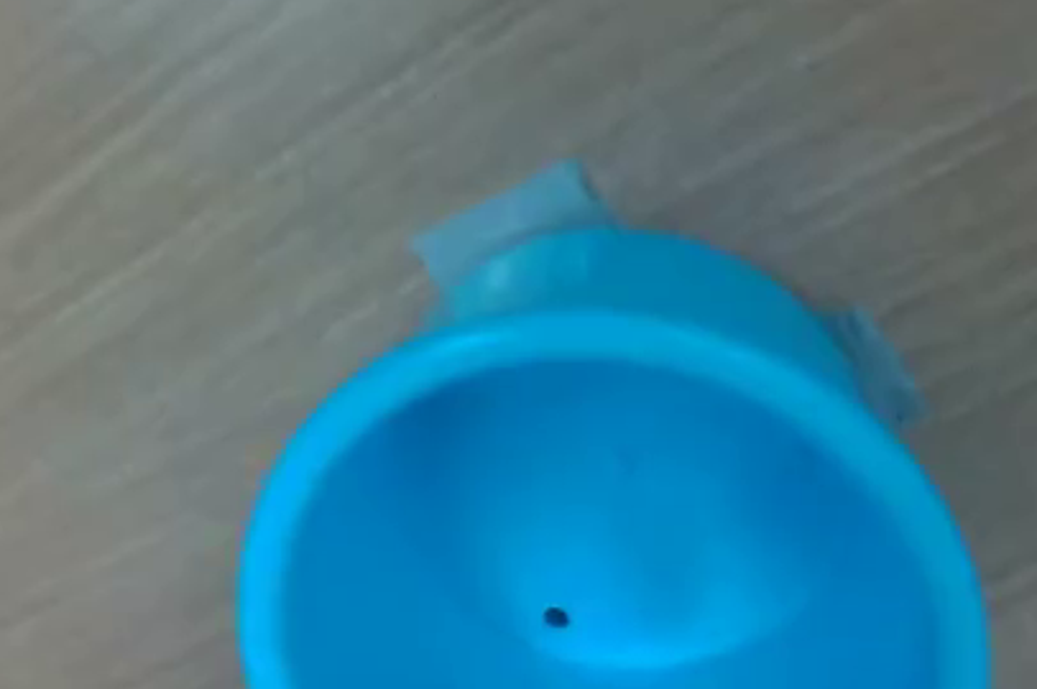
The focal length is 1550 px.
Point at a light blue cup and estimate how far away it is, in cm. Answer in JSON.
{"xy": [353, 549], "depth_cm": 25.7}
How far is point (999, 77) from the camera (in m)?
0.249
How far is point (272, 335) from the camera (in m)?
0.291
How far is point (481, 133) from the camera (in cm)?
27.0
